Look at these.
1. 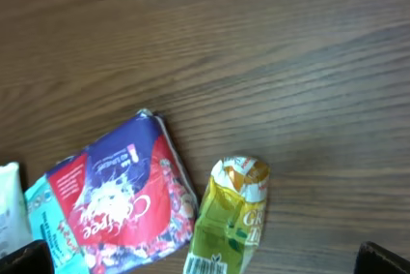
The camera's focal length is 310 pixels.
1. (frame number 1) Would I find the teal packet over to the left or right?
left
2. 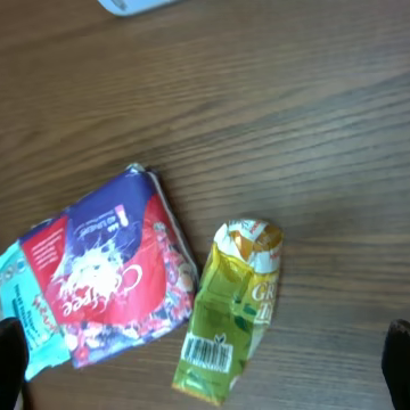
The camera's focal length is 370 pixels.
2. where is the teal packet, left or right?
left
